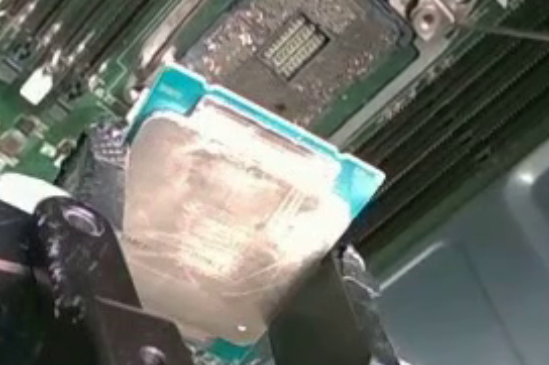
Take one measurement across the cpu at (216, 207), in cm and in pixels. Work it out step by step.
Actual size ≈ 4.0 cm
Edge pixels: (127, 147), (306, 268)
Size in pixels = √((306 - 127)² + (268 - 147)²) = 216 px
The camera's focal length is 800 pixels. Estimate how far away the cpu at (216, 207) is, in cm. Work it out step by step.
Distance = focal length × actual size / size in pixels = 800 × 4.0 / 216 = 14.8 cm
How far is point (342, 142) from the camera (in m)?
0.281
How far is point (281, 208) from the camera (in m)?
0.142
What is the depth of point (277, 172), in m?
0.138
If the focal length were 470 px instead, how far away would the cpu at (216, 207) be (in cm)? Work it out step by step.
Distance = focal length × actual size / size in pixels = 470 × 4.0 / 216 = 8.7 cm
